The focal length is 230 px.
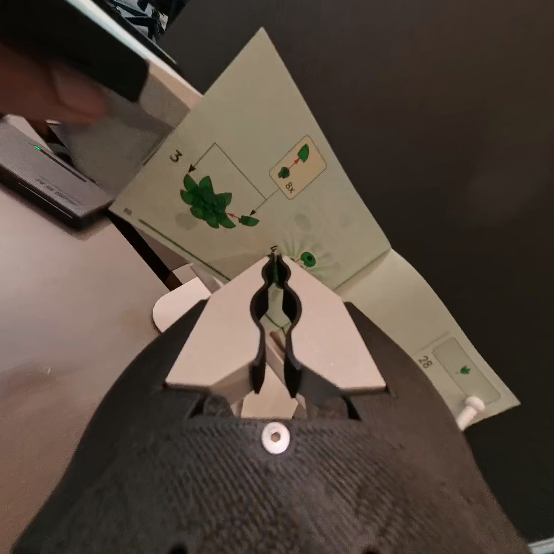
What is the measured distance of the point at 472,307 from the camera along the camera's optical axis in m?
0.151

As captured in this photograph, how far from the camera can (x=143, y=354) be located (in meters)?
0.072

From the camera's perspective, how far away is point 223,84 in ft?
0.337

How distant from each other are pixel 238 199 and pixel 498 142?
0.508 feet

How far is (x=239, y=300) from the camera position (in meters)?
0.095

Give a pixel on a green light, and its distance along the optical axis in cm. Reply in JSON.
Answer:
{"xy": [37, 148], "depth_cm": 25.9}

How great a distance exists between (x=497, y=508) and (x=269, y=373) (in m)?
0.293

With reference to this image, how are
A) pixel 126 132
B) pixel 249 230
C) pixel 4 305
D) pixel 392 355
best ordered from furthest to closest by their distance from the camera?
pixel 4 305 → pixel 249 230 → pixel 126 132 → pixel 392 355

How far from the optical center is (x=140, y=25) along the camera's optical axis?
201.6 centimetres

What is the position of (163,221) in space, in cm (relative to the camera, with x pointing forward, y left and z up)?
(13.0, 6.3, 3.1)

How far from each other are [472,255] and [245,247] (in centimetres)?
14.3

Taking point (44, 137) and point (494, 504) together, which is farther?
point (44, 137)

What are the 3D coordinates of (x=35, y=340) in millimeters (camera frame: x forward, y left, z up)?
(196, 204, -54)

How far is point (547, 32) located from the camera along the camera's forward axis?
124 mm

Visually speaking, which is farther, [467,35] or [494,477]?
[494,477]

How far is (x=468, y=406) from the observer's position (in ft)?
0.506

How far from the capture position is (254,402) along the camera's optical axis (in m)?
0.284

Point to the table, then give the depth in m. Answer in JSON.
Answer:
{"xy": [60, 285], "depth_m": 0.227}

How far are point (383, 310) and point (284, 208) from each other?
0.095m
